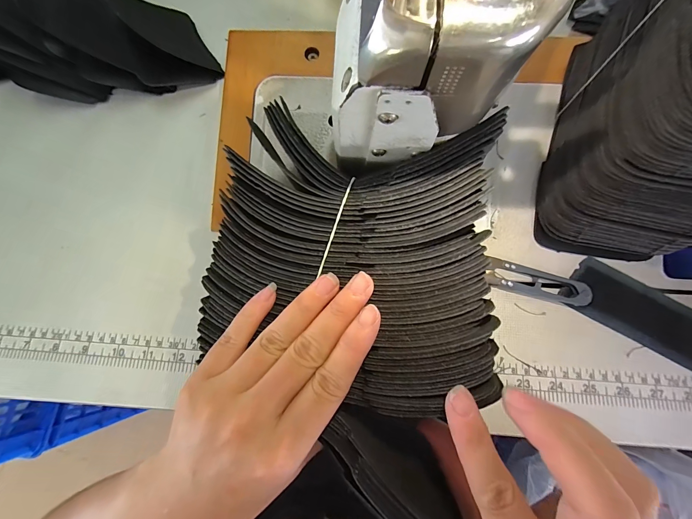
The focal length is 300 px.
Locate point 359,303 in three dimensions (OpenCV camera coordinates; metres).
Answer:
(0.007, 0.022, 0.153)

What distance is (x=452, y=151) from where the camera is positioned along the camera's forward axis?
15.2 cm

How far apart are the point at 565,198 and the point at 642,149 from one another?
0.05 m

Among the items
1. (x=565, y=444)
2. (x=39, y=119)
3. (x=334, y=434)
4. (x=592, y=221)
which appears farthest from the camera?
(x=39, y=119)

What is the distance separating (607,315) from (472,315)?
0.18 m

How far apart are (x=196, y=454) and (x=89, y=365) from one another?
0.588 ft

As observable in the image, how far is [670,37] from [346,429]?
266 mm

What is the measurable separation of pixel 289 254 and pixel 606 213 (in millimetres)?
215

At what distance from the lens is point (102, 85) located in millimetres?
298

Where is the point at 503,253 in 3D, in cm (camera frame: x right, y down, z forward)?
(13.3, -0.5, 25.9)

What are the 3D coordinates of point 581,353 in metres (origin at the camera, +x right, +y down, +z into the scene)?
(0.192, 0.077, 0.248)

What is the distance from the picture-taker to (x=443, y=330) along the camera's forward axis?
152 millimetres

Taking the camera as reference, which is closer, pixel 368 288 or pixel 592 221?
pixel 368 288

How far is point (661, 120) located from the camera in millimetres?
162

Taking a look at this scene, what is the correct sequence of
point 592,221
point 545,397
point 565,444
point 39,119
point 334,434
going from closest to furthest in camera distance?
point 565,444 → point 334,434 → point 592,221 → point 545,397 → point 39,119

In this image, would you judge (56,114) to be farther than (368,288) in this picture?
Yes

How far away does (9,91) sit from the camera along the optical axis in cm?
31.3

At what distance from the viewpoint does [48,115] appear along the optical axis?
0.30m

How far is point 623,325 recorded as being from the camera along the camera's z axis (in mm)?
249

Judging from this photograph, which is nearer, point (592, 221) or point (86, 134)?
point (592, 221)

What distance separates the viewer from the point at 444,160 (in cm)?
15.2

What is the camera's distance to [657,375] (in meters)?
0.24

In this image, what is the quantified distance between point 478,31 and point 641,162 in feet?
0.51
